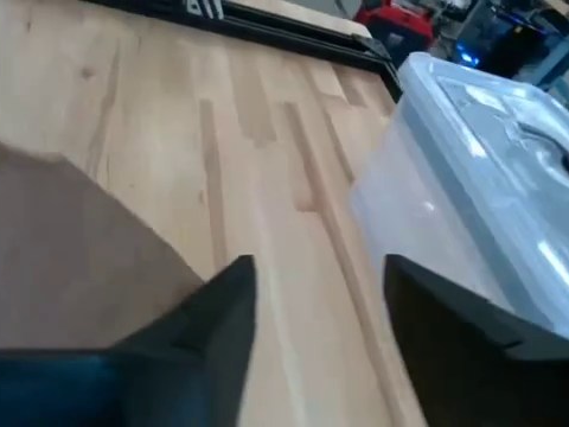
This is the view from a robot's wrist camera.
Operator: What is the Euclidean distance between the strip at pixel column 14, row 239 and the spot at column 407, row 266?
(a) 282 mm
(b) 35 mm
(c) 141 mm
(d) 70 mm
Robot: (a) 282 mm
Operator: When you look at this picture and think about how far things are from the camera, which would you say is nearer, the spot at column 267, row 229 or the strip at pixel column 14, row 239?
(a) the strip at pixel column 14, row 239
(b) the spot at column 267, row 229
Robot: (a) the strip at pixel column 14, row 239
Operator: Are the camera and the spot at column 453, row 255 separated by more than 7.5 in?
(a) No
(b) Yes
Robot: (b) Yes
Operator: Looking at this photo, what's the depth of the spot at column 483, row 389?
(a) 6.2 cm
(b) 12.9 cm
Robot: (a) 6.2 cm
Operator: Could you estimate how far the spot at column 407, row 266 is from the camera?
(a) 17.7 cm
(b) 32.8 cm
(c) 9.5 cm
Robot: (c) 9.5 cm
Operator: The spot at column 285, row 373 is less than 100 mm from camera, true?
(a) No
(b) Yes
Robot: (a) No
